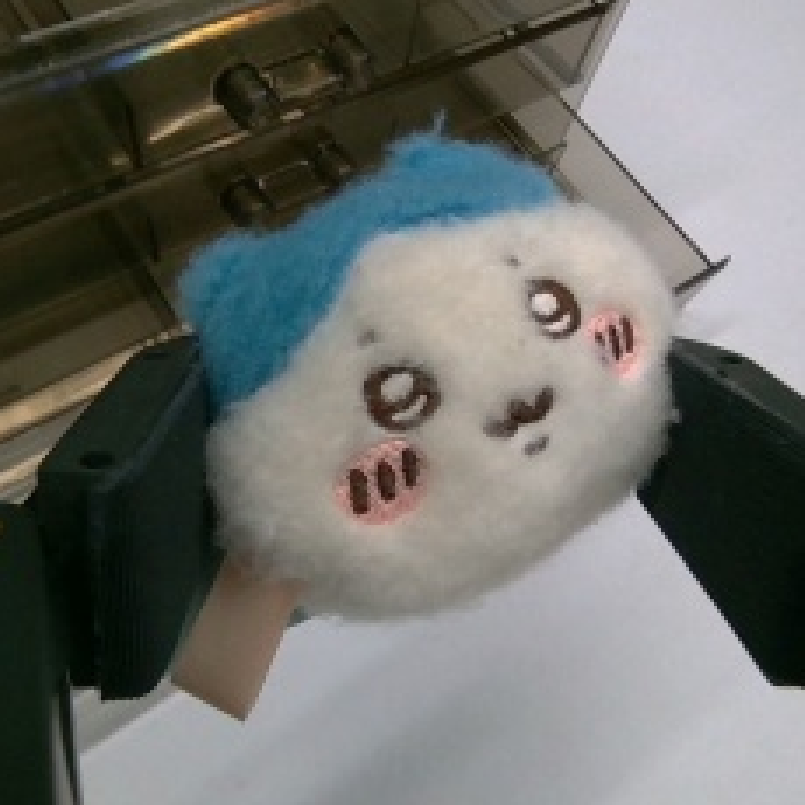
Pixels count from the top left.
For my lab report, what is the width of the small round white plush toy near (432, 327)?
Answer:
Around 2.3 inches, I'd say.
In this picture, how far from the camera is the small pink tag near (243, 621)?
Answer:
Depth: 3.5 inches.
